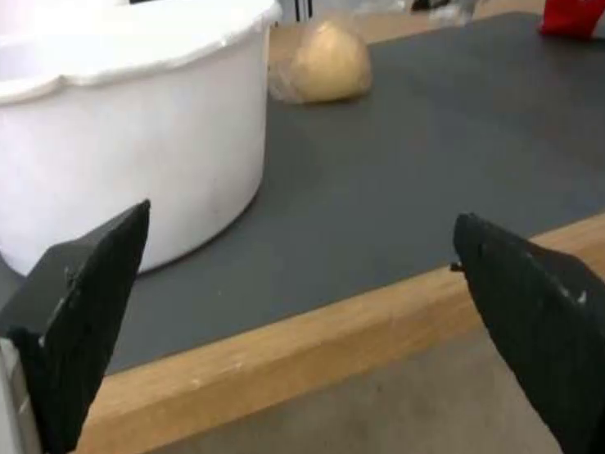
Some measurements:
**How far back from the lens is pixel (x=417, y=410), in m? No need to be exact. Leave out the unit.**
1.14

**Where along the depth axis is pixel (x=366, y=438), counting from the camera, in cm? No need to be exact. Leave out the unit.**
109

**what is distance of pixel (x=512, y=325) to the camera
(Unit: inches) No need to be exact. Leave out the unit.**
4

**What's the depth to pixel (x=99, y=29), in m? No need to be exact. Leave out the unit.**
0.34

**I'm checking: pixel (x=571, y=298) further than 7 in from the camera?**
No.

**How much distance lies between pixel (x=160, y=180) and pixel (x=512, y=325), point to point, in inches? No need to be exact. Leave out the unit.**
7

